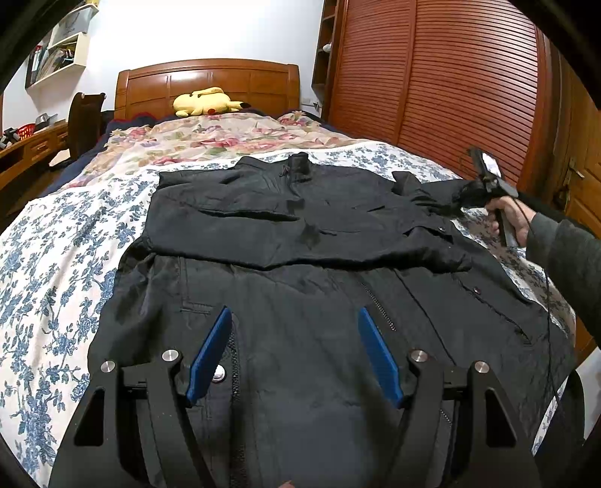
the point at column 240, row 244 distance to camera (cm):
26
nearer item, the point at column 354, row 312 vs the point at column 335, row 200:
point at column 354, row 312
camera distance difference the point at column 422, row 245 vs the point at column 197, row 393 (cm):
21
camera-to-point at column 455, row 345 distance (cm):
16
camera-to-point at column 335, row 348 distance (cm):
16
